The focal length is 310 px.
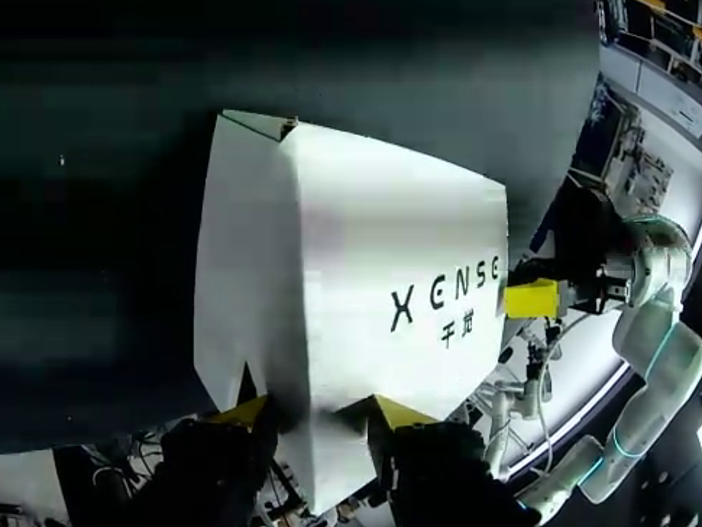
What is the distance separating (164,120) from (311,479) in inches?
5.53

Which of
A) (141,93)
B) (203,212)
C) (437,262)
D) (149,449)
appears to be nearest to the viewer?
(141,93)

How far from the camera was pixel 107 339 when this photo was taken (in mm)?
110

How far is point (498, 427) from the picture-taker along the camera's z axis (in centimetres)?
118.1

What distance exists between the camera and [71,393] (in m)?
0.10

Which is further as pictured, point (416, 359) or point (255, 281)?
point (416, 359)

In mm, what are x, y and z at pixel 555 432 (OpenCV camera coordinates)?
(3478, 2662, 3653)

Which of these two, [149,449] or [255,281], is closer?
[255,281]

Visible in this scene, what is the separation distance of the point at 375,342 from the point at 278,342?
32 mm

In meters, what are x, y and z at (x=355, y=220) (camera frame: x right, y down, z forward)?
(0.001, -0.012, 0.088)

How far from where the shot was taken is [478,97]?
7.71 inches

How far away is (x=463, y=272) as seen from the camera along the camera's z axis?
160 millimetres

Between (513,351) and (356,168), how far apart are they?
460.7 centimetres

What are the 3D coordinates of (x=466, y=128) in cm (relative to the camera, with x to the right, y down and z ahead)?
(9.0, -10.5, 20.8)

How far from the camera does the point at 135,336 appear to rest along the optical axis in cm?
12.1

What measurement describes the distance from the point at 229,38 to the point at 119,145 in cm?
5.5

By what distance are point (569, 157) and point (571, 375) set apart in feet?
15.36

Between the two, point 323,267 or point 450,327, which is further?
point 450,327

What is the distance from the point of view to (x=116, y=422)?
0.441 ft

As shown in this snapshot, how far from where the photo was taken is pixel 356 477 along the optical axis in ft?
0.34

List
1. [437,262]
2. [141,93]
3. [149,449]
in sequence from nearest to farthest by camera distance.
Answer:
[141,93] < [437,262] < [149,449]

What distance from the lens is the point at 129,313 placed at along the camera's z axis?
11.3cm

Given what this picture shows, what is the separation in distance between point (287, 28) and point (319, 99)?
0.04m
